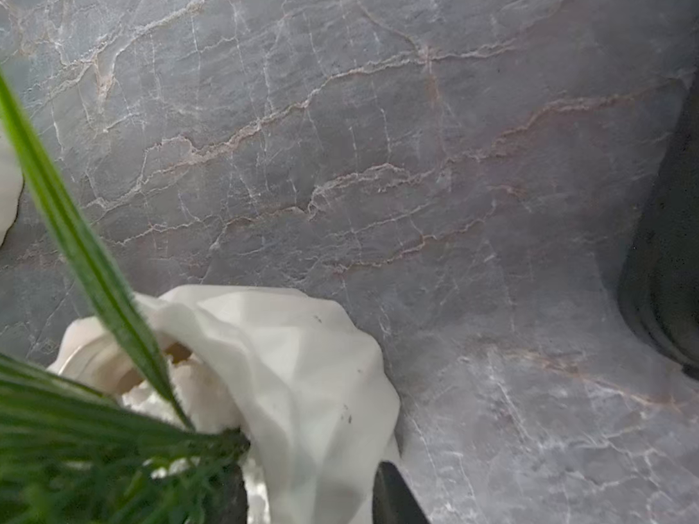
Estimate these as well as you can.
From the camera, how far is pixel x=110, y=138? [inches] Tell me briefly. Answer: The depth is 8.3 in.
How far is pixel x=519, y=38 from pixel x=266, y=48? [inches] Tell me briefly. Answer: About 4.0 in, straight-line.
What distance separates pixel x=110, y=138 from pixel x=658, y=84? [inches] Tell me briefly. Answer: My estimate is 9.0 in.
